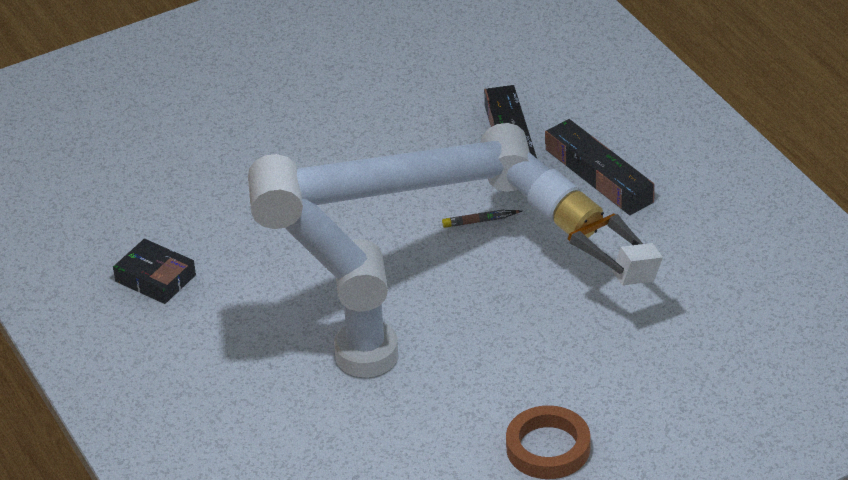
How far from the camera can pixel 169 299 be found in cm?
334.4

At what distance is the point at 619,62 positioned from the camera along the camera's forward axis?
371.5 centimetres

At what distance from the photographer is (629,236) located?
10.583 ft

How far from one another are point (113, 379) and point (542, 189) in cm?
63.9

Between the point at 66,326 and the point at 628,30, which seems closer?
the point at 66,326

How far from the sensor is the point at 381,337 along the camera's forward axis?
3.203 metres

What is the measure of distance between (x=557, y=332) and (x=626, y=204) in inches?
10.60

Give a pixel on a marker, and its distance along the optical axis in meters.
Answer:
(478, 217), 3.434 meters

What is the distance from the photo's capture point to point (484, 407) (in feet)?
10.374

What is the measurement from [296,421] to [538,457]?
334mm

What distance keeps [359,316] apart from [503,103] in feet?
1.873

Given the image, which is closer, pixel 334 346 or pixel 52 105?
pixel 334 346

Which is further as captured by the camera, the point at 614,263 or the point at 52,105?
the point at 52,105

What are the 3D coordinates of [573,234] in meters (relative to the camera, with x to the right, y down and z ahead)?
(0.201, -0.007, 3.191)

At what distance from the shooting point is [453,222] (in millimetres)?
3430

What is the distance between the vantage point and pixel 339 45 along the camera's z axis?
12.396 feet

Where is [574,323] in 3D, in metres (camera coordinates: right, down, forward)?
(0.208, 0.115, 3.276)

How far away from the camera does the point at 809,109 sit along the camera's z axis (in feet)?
16.332
